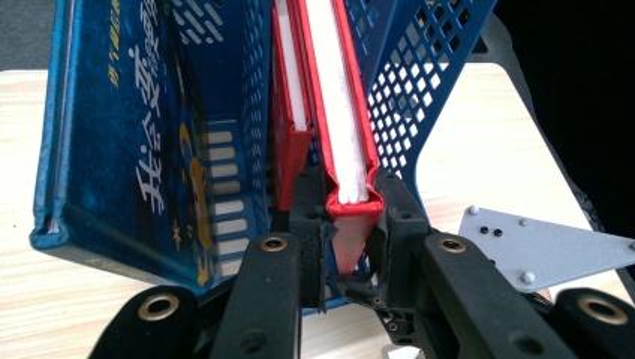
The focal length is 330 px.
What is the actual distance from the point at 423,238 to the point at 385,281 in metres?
0.01

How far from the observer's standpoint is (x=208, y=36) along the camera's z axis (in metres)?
0.30

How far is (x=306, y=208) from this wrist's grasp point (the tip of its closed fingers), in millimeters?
31

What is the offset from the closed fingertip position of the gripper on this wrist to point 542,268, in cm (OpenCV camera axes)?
(10.6, 3.8, 5.1)

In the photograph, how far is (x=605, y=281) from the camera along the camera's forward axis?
0.47 metres

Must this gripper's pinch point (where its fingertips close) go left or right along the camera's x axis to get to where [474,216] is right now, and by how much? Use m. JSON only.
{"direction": "right", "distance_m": 0.085}

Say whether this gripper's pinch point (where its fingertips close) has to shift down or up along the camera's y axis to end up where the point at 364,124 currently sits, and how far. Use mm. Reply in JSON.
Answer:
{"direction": "up", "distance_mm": 24}

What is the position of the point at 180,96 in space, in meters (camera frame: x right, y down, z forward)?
(-0.103, -0.063, 0.245)

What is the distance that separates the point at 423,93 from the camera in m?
0.32

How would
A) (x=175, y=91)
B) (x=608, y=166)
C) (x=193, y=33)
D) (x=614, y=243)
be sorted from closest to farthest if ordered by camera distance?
(x=614, y=243) < (x=175, y=91) < (x=193, y=33) < (x=608, y=166)

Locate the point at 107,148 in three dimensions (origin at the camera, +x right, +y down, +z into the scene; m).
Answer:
(-0.068, -0.010, 0.105)

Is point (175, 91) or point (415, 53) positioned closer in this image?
point (175, 91)

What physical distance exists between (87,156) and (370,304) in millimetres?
216

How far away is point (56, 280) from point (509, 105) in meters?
0.70

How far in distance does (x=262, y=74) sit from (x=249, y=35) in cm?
5.9

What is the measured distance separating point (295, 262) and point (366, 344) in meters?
0.35

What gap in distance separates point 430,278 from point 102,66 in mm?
122

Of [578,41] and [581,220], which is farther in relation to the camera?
[578,41]

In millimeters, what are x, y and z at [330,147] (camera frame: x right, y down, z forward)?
(4, -10, 98)

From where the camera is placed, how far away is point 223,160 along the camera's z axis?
1.342 feet

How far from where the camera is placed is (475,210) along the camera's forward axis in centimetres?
19.6

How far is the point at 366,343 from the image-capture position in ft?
1.19

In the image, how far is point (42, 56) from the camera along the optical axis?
104.9 centimetres

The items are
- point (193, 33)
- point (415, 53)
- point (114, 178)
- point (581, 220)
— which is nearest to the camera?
point (114, 178)

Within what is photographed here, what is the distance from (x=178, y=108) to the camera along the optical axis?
23.4 cm

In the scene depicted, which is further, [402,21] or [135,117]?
[402,21]

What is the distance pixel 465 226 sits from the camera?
7.64 inches
